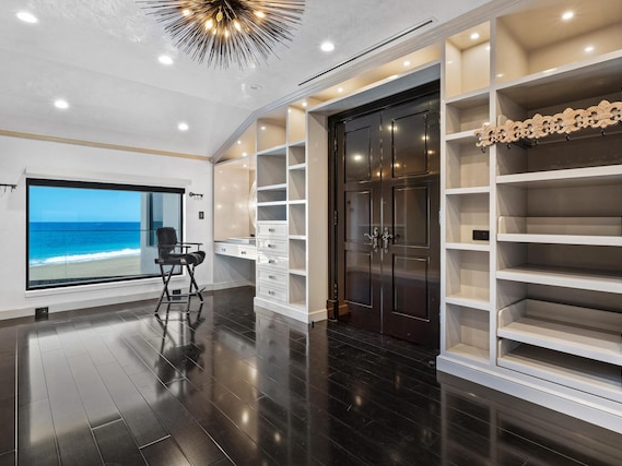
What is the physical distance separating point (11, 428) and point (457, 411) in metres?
2.65

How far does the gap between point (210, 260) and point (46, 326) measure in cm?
245

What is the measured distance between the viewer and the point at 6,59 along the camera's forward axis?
10.8ft

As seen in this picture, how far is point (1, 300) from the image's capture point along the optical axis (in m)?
4.28

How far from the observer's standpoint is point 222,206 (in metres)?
6.14

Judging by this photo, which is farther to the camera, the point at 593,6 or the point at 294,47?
the point at 294,47

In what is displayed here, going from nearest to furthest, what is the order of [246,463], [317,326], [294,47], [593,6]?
1. [246,463]
2. [593,6]
3. [294,47]
4. [317,326]

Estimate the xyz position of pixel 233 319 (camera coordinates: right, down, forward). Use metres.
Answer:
(-0.96, 1.08, 4.22)

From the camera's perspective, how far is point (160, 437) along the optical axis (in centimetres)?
187

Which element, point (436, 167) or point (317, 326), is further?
point (317, 326)

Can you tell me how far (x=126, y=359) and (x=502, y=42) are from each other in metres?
3.88

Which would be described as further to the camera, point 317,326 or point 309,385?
point 317,326

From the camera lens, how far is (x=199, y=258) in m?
4.91

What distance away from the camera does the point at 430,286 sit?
3.10 metres

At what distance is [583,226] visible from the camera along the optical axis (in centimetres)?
226

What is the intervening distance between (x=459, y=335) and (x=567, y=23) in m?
2.38

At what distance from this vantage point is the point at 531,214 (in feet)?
8.37

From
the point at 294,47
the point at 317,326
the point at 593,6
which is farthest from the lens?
the point at 317,326

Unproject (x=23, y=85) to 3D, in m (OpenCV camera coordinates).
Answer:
(-3.08, -1.58, 3.69)

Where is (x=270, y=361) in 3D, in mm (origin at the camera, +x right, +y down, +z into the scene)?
(-345, 1110, 2900)

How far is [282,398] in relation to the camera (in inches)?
89.3

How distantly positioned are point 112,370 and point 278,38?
298 centimetres

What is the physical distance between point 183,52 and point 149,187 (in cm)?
304
